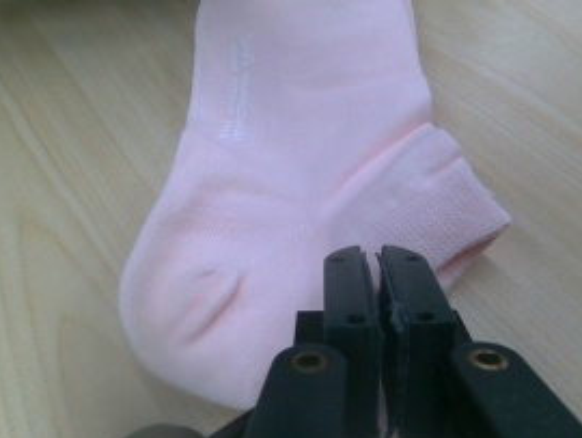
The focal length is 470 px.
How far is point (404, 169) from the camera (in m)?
0.119
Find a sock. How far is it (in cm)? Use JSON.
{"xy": [320, 169], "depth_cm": 13.5}
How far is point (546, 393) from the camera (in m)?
0.058
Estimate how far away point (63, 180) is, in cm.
15.2
